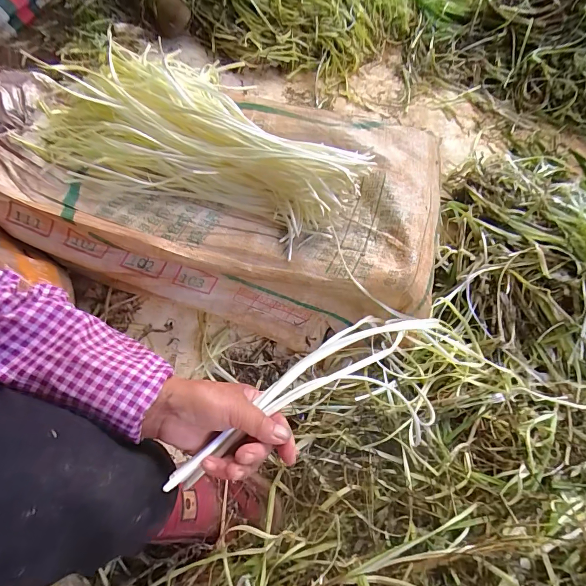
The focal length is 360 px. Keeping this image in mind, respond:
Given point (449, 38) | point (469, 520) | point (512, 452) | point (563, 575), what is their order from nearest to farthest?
point (563, 575)
point (469, 520)
point (512, 452)
point (449, 38)

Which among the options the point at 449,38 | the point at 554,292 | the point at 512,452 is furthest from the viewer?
the point at 449,38

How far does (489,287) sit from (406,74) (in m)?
0.713

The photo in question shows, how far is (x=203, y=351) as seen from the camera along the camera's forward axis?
567 millimetres

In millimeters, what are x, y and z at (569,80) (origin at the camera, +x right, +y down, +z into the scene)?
(688, -528, 885)

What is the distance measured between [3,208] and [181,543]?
0.509 metres

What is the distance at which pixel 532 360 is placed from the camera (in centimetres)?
54.8

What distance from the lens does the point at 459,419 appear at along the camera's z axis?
1.695ft

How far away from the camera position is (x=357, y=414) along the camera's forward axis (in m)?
0.515

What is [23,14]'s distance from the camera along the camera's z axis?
3.212ft

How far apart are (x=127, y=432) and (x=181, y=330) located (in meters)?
0.297

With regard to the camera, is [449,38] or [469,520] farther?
[449,38]

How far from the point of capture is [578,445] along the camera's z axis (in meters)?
0.462

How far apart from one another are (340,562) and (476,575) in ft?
0.474

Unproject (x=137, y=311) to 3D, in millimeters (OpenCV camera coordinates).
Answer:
(-260, 31, 597)

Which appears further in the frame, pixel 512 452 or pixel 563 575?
pixel 512 452

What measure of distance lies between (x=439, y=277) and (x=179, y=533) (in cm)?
54.1

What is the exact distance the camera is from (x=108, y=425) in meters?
0.295

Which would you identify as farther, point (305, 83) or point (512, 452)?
point (305, 83)

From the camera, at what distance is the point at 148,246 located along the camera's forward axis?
499mm

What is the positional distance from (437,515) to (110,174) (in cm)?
65.4

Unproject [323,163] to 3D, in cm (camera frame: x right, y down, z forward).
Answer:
(4.3, -18.0, 49.3)

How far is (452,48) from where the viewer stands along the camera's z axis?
3.211ft
